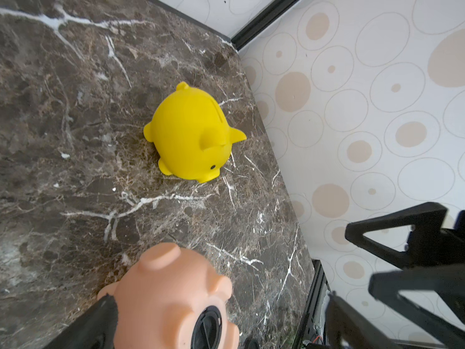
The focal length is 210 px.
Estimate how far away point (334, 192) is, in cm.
64.9
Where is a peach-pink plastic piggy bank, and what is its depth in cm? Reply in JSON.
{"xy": [176, 334], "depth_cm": 15.1}
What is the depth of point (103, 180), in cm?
24.0
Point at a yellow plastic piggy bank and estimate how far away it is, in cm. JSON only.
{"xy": [189, 131], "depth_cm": 25.2}
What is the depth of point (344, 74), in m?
0.56
